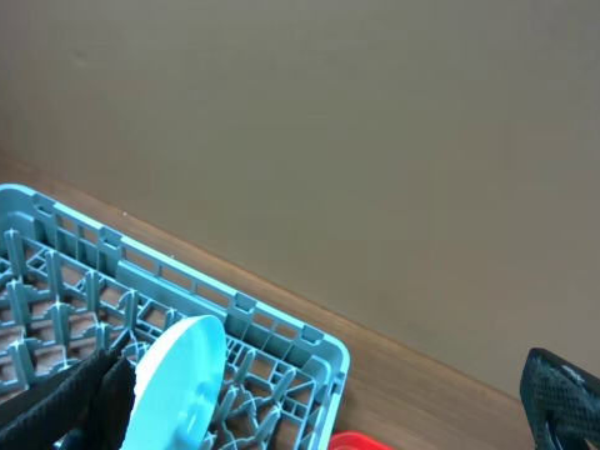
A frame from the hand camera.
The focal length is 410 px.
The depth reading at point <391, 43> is 40.0 cm.
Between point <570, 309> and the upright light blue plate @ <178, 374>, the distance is 49.6 cm.
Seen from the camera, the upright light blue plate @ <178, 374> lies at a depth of 41.1 cm.
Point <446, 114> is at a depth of 42.3 cm.
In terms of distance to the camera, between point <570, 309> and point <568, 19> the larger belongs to point <570, 309>.
